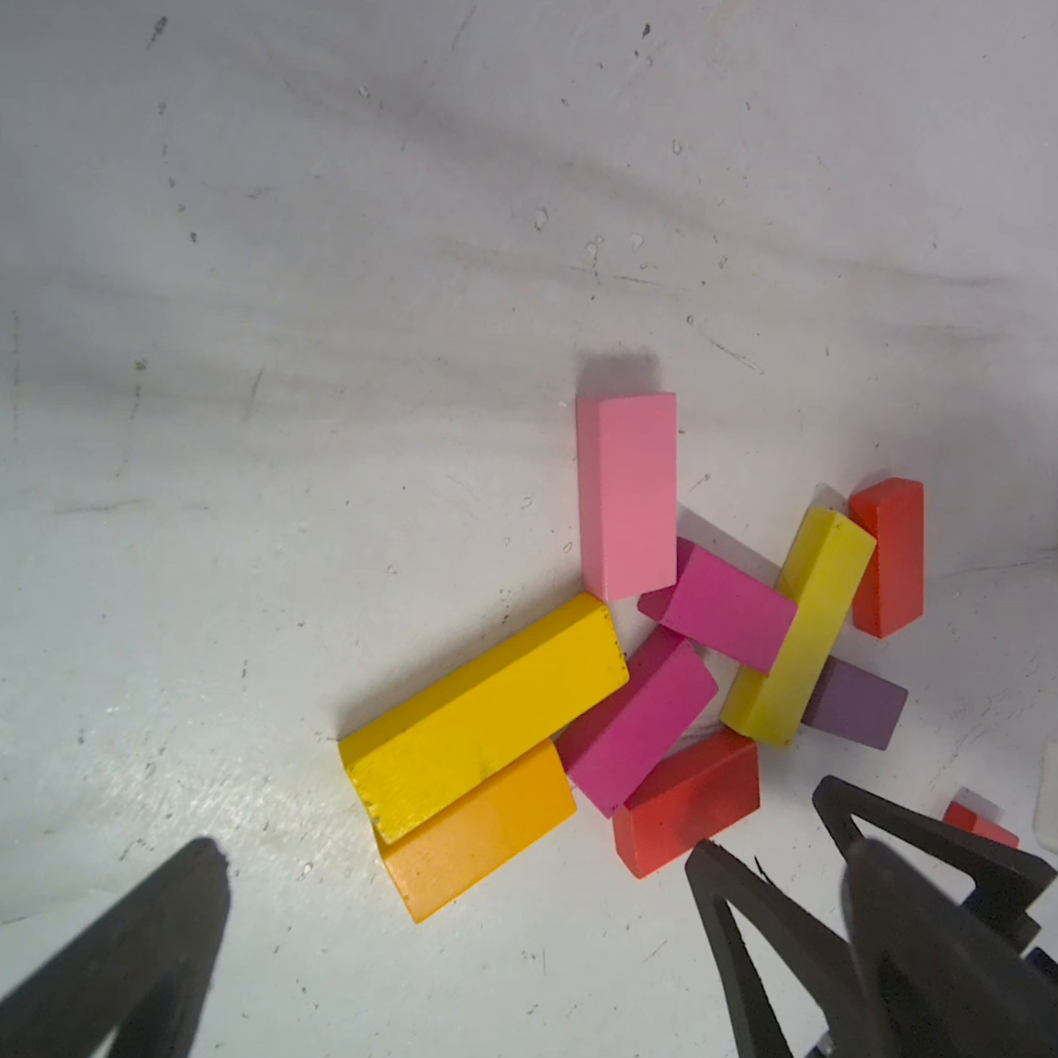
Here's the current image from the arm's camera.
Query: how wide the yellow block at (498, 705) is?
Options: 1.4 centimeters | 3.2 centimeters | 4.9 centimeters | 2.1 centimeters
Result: 3.2 centimeters
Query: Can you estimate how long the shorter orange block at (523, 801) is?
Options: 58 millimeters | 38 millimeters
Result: 58 millimeters
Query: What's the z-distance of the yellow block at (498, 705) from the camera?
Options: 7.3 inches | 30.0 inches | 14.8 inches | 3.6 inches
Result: 7.3 inches
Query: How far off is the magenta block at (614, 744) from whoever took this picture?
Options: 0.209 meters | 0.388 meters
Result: 0.209 meters
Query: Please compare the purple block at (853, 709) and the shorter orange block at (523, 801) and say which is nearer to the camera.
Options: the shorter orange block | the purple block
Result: the shorter orange block
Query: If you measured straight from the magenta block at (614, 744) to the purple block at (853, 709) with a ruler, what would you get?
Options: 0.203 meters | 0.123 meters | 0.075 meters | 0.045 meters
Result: 0.123 meters
